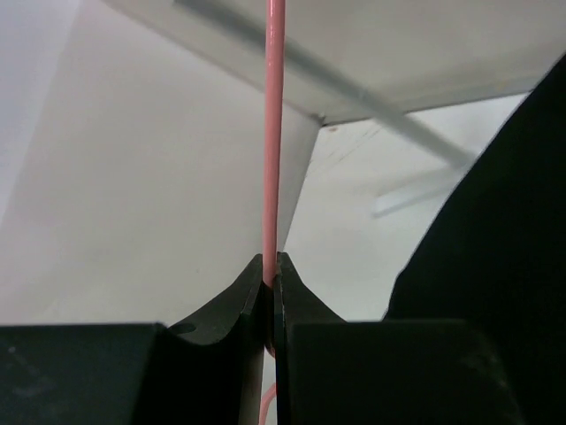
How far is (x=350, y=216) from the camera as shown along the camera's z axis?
0.684 meters

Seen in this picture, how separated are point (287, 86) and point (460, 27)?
414 millimetres

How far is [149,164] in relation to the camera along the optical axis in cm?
73.0

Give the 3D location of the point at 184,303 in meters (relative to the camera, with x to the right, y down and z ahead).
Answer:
(-0.232, 0.204, 0.808)

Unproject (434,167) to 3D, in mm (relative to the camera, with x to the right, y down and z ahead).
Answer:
(238, -75, 552)

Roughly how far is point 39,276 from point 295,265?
505 mm

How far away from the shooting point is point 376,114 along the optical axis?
365 mm

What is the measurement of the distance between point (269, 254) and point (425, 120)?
1.852 ft

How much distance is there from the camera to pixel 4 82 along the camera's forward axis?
0.590 meters

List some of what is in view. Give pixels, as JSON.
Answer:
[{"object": "hanger", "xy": [273, 133]}]

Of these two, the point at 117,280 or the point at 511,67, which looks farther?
the point at 117,280

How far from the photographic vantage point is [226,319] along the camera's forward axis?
0.080 metres

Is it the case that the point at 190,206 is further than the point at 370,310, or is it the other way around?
the point at 190,206

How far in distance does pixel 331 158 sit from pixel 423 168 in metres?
0.255

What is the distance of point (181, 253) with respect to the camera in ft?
2.591

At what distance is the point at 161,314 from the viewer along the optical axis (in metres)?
0.782

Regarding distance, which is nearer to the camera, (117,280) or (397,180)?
(397,180)

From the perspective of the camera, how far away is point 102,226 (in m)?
0.697
